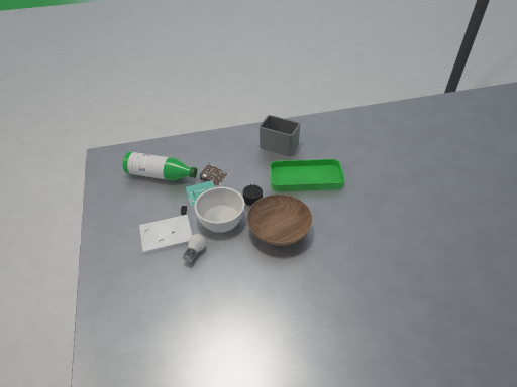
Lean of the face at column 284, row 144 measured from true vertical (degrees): 0°
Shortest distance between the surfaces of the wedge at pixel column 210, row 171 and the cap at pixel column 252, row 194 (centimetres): 8.3 centimetres
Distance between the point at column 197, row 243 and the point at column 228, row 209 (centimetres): 15.8 centimetres
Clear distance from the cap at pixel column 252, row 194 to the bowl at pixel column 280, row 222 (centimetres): 2.7 centimetres
